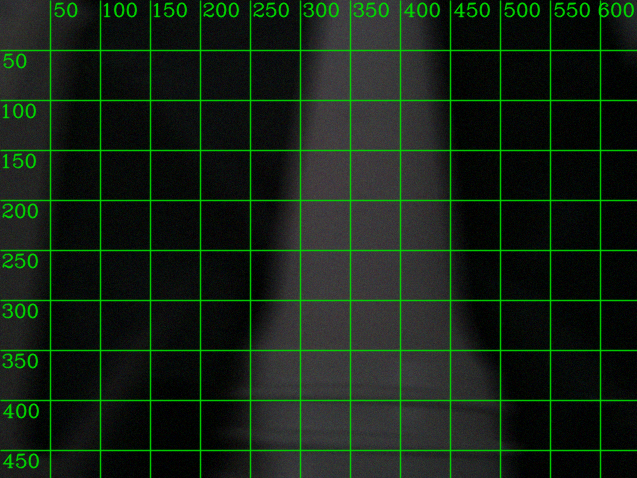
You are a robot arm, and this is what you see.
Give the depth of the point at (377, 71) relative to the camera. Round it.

10 cm

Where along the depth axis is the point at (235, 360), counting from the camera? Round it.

7 cm

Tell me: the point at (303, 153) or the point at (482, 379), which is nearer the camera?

The point at (482, 379)

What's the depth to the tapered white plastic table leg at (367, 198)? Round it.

8 cm

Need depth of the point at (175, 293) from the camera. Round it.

7 cm

